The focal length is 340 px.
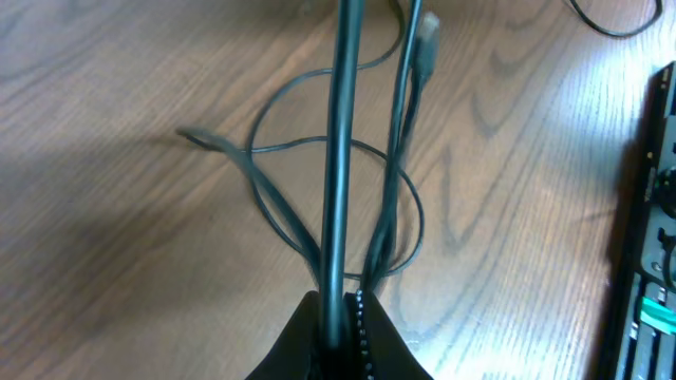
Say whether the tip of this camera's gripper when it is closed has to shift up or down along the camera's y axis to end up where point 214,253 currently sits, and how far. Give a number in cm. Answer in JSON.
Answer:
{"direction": "down", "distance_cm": 2.2}

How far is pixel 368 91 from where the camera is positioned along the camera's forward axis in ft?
1.255

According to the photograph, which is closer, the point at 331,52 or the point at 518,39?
the point at 331,52

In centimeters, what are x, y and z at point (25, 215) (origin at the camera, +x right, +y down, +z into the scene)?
(-27.1, 2.2, 29.3)

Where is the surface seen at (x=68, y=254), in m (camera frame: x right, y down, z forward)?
(-0.230, 0.054, 0.286)

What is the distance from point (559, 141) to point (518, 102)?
0.064 metres

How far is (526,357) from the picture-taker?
0.995ft

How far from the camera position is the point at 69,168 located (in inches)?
12.27

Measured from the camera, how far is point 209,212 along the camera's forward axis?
1.029 feet

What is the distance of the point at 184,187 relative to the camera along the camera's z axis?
12.56 inches

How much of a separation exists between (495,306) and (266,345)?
20.9 cm

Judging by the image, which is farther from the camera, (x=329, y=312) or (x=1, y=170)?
(x=1, y=170)

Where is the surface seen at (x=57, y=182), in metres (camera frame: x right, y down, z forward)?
(-0.255, -0.007, 0.306)

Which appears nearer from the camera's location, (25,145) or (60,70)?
(25,145)

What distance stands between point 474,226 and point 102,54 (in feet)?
1.392

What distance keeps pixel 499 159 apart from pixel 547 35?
0.705 feet

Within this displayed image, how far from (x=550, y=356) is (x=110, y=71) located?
0.510 m

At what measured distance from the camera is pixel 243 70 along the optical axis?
1.222 feet

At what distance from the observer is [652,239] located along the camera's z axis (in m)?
0.329

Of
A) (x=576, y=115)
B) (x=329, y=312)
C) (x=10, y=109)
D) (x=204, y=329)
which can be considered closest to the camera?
(x=329, y=312)

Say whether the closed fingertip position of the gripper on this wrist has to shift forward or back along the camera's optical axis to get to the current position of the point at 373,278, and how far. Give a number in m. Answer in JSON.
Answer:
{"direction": "forward", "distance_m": 0.215}

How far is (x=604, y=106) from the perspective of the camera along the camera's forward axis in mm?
420

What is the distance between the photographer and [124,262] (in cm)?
28.9

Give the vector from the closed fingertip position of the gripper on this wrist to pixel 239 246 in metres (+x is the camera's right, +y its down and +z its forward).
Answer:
(-0.090, 0.017, 0.211)

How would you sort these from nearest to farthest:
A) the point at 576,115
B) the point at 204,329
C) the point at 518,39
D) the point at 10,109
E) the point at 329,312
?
the point at 329,312 → the point at 204,329 → the point at 10,109 → the point at 576,115 → the point at 518,39

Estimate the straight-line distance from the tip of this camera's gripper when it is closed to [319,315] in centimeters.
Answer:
1.8

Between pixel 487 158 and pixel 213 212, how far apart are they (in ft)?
0.939
